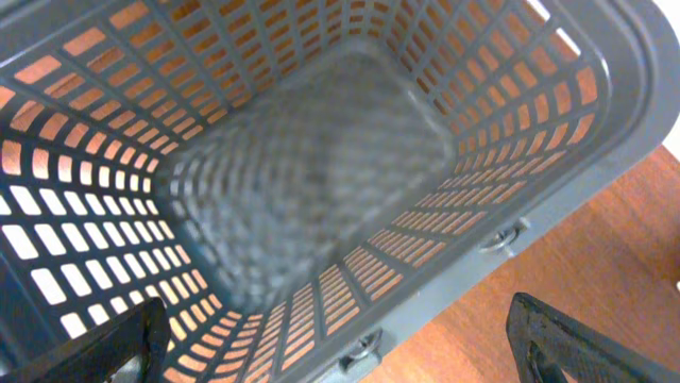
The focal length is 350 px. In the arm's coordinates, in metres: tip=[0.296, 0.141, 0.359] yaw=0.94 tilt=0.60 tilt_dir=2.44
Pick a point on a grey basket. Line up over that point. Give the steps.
Grey basket: pixel (289, 161)
Going straight down, the gripper lands at: (326, 257)
Error right in the picture ≈ -0.049 m
Error up in the picture ≈ 0.124 m
Picture right, in the arm's axes = (cos(yaw), sin(yaw)) = (cos(0.94), sin(0.94)) = (0.590, 0.808)
Picture up, in the arm's axes = (-sin(yaw), cos(yaw)) = (-0.808, 0.590)
Move = error right · picture right + error up · picture up = -0.049 · (0.590, 0.808) + 0.124 · (-0.808, 0.590) = (-0.129, 0.034) m
Target = tip + move = (0.296, 0.141) + (-0.129, 0.034) = (0.167, 0.175) m
Length of the move = √((-0.129)² + 0.034²) = 0.133 m
Already lined up (within 0.02 m)? 0.133 ≥ 0.02, so no
